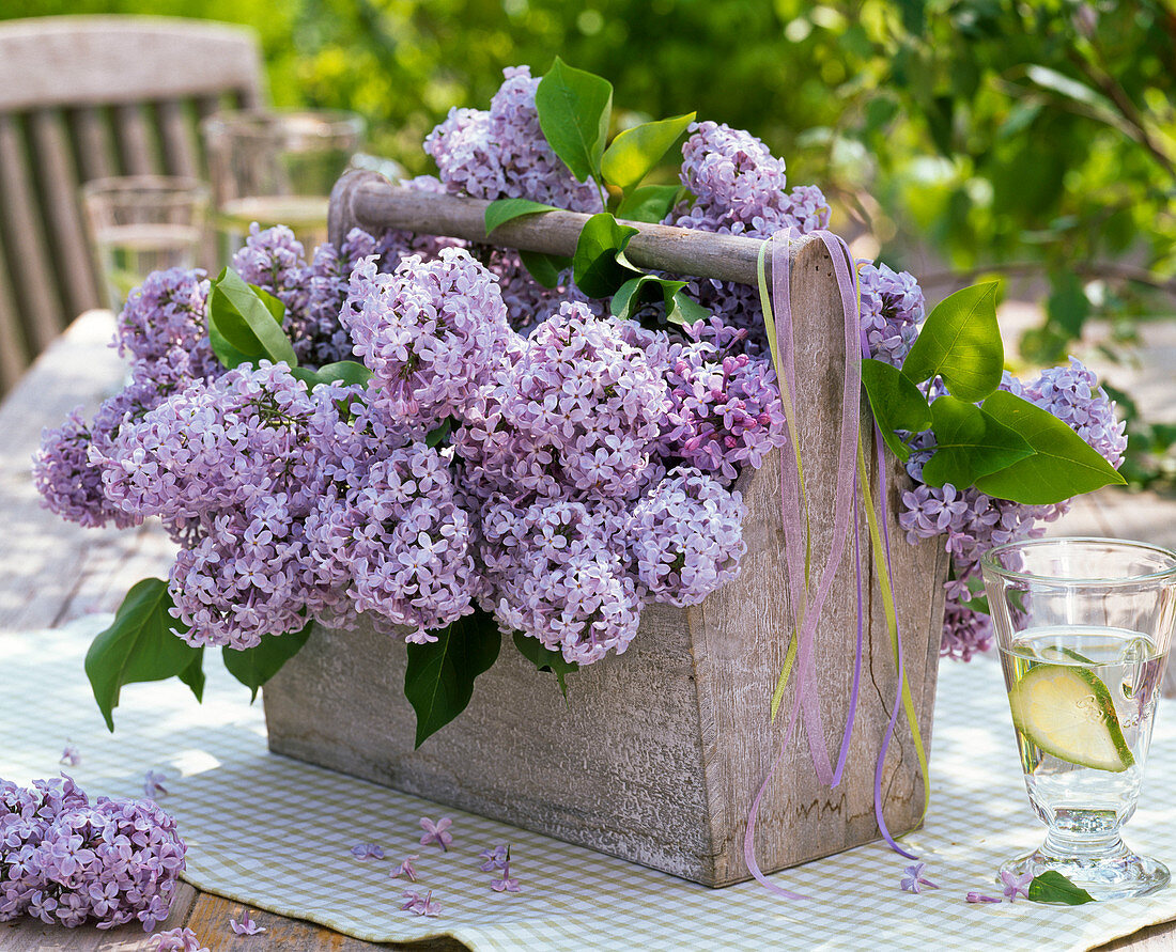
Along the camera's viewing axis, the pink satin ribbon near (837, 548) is 94 centimetres out.
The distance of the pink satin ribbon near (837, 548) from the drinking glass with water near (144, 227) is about 83 centimetres.
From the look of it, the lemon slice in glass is 89 centimetres from the camera.
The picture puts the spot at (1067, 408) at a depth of 94 centimetres.
